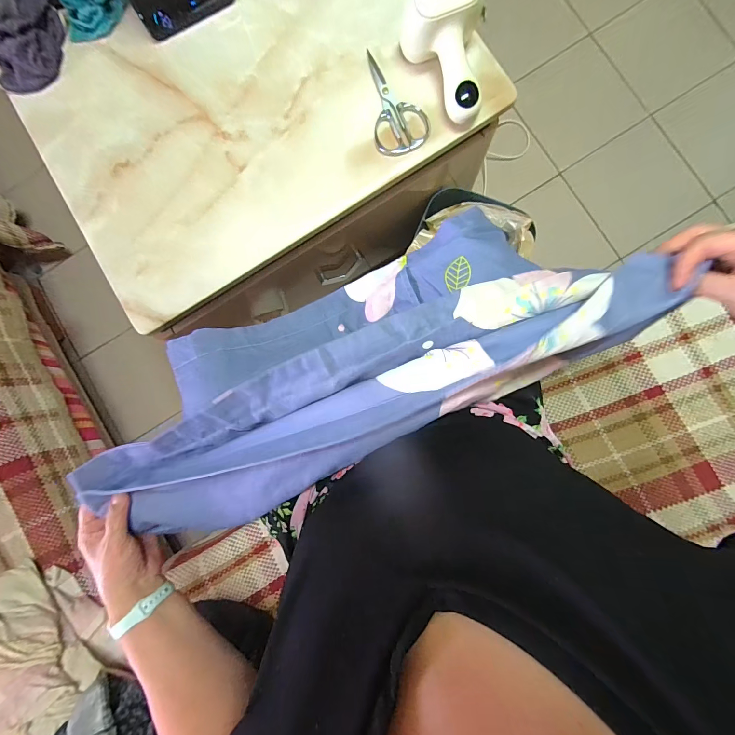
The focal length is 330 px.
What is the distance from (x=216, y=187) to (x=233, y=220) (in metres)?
0.062

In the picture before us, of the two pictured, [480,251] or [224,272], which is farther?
[224,272]

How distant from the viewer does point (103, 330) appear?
3.524 ft

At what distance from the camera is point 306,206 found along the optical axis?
1.826 ft

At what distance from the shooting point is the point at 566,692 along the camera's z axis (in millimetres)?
162

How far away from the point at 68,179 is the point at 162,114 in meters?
0.201

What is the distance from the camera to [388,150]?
54.7cm

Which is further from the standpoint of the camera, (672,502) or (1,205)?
(1,205)

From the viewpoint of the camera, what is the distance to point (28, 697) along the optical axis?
478 millimetres

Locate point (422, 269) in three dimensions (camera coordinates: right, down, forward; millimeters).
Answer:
(79, -140, 478)

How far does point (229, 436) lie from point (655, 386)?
0.689 metres

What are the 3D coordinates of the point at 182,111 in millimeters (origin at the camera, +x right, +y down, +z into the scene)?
(-320, -443, 577)

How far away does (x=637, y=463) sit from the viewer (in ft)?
1.909

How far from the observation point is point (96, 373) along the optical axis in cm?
104.1

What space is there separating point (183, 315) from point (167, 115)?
1.150ft

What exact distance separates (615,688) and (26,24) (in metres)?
1.073

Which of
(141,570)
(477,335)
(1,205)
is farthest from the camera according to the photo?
(1,205)

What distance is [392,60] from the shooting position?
0.549 meters

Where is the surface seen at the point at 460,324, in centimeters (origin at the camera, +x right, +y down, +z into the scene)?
(9.5, -4.3, 33.9)

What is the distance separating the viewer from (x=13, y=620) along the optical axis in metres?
0.532

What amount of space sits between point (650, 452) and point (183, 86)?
3.364 ft

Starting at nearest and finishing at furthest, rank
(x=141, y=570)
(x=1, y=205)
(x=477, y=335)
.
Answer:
(x=477, y=335), (x=141, y=570), (x=1, y=205)
